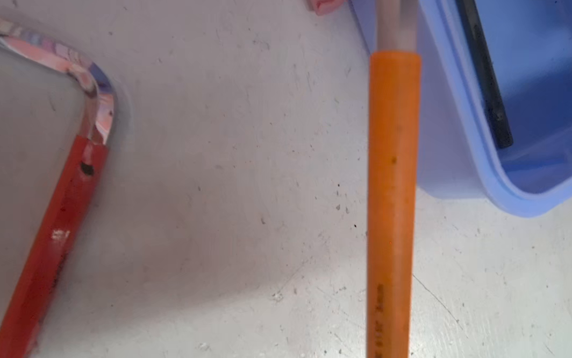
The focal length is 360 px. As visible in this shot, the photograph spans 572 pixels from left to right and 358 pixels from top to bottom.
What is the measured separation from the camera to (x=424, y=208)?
0.191 metres

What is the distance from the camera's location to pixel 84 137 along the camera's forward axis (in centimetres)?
16.9

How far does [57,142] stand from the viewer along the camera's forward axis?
0.178 metres

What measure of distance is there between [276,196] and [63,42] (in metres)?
0.101

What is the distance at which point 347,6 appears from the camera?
19.6 cm

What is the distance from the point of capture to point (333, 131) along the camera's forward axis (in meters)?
0.190

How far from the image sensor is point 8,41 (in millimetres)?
179

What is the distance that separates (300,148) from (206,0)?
73mm

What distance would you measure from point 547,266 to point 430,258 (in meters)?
0.087

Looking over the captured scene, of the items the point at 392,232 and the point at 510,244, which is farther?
the point at 510,244

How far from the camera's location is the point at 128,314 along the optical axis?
6.84 inches

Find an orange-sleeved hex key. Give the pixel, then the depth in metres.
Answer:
(392, 223), 0.068 metres

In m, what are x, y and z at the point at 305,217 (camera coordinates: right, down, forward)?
(0.011, 0.018, 0.184)

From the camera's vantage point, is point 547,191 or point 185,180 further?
point 185,180

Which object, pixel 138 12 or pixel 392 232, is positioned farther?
pixel 138 12

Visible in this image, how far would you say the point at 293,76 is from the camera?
19.0 cm

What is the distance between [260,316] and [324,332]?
0.033 meters

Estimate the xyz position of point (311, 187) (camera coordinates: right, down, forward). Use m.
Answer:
(0.014, 0.004, 0.186)

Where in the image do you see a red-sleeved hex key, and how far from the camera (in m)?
(25, 274), 0.166 m
